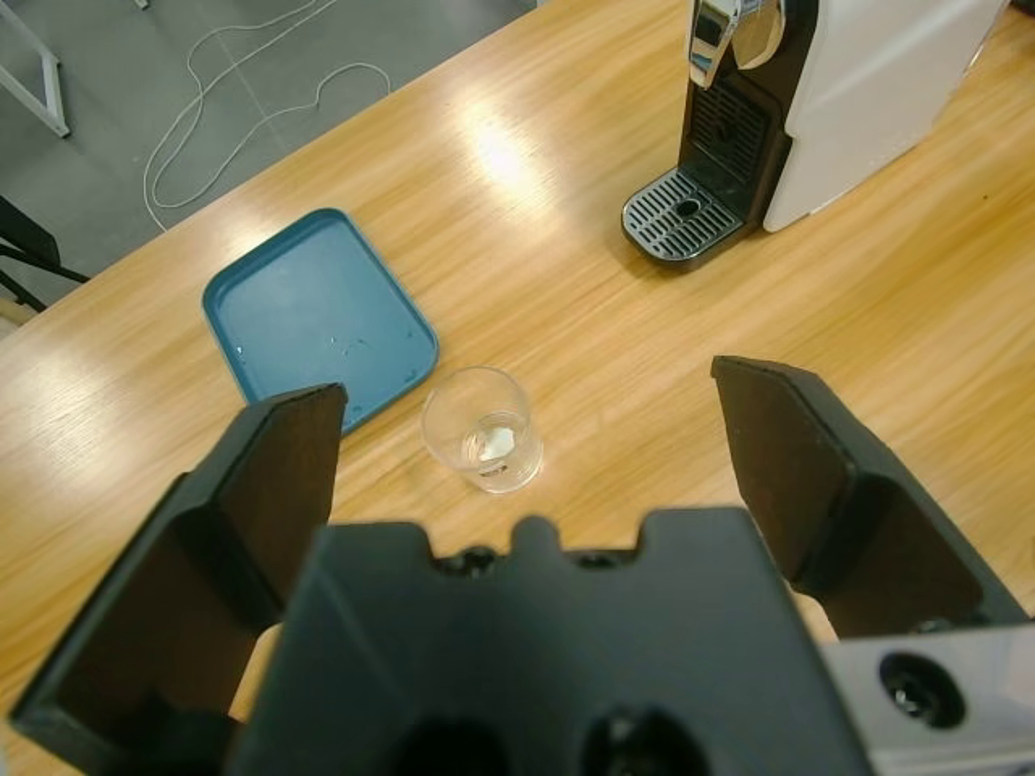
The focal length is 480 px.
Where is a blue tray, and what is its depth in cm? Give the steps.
Location: (308, 311)
Opposite edges: (238, 383), (392, 277)
Apparent size = √((392 − 238)² + (383 − 277)²) = 187 px
Physical size ≈ 17.1 cm
Depth = focal length × physical size / apparent size = 480 × 17.1 / 187 = 43.9 cm
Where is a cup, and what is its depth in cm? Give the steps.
Location: (476, 421)
Opposite edges: (428, 448), (528, 416)
Apparent size = √((528 − 428)² + (448 − 416)²) = 105 px
Physical size ≈ 8.5 cm
Depth = focal length × physical size / apparent size = 480 × 8.5 / 105 = 38.9 cm
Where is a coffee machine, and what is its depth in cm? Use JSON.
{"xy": [811, 92], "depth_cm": 28.0}
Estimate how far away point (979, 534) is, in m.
0.306
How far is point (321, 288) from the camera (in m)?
0.466
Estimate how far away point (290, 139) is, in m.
1.709
